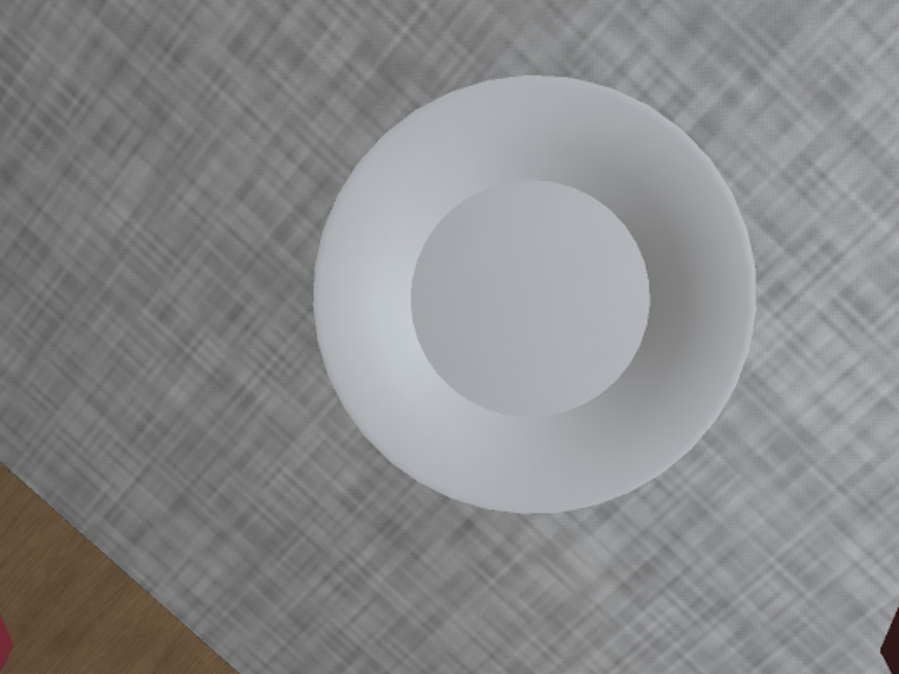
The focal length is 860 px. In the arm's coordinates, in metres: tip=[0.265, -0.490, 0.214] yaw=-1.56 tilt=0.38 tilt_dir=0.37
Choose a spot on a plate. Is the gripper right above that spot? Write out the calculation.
Plate: at (534, 294)
Spot straight below the gripper: (532, 300)
Gap right in the image ~ 0.001 m
Gap up in the image ~ 0.003 m
Image right, in the arm's axes = (cos(yaw), sin(yaw)) = (cos(-1.56), sin(-1.56)) = (0.011, -1.000)
Image up, in the arm's axes = (-sin(yaw), cos(yaw)) = (1.000, 0.011)
Move = gap right * image right + gap up * image up = 0.001 * (0.011, -1.000) + 0.003 * (1.000, 0.011) = (0.003, -0.001) m
Goal = tip + move = (0.265, -0.490) + (0.003, -0.001) = (0.268, -0.491) m
Distance to move = sqrt(0.003**2 + (-0.001)**2) = 0.003 m
Lined up (within 0.02 m)? 0.003 < 0.02, so yes
